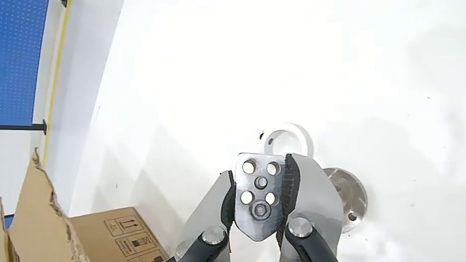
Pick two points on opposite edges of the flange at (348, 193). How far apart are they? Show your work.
Physical size: about 4.8 cm
Edge pixels: (341, 168), (358, 223)
Size in the image = sqrt((358 - 341)^2 + (223 - 168)^2) = 58 px
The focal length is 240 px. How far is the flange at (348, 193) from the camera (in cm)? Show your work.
Depth = focal length * physical size / size in the image = 240 * 4.8 / 58 = 19.9 cm
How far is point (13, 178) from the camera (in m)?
2.746
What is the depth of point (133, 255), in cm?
32.5
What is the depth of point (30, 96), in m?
2.366
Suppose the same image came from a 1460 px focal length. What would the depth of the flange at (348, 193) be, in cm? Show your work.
Depth = focal length * physical size / size in the image = 1460 * 4.8 / 58 = 120.8 cm
